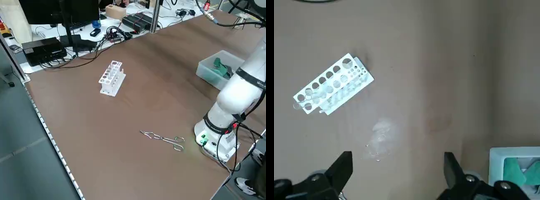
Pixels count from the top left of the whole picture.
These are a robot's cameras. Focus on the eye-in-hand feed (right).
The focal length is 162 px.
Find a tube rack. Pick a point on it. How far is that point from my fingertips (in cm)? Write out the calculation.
Where the fingertips would meet: pixel (399, 154), depth ≈ 15.6 cm
Tube rack: pixel (332, 84), depth ≈ 48.8 cm
Ahead = object depth − fingertip depth = 48.8 − 15.6 = 33.2 cm
Right of the fingertips ≈ -22.1 cm
Down from the fingertips ≈ -10.5 cm
Total distance = √(ahead² + right² + down²) = √(33.2² + (-22.1)² + (-10.5)²) = 41.2 cm
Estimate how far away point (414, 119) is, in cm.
60.8
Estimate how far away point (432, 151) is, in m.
0.628
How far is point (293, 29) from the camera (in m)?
0.553
